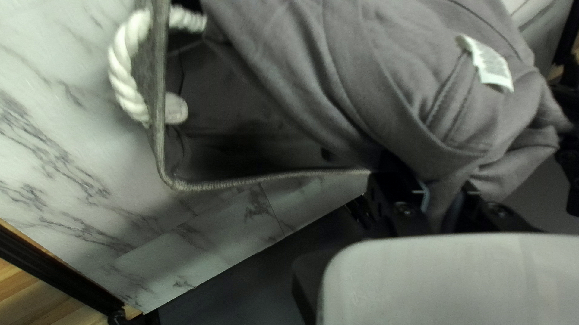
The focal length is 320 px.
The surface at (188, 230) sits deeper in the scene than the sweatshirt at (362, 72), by 366 mm.
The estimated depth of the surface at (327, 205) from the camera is 584 mm.
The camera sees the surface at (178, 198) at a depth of 436 mm.
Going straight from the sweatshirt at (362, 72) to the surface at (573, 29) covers 704 mm.
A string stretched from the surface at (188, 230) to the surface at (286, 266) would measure 195 mm.
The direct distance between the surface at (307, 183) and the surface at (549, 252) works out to 453 mm.
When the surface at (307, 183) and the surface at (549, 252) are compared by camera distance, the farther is the surface at (307, 183).
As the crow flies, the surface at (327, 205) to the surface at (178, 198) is 272 mm.
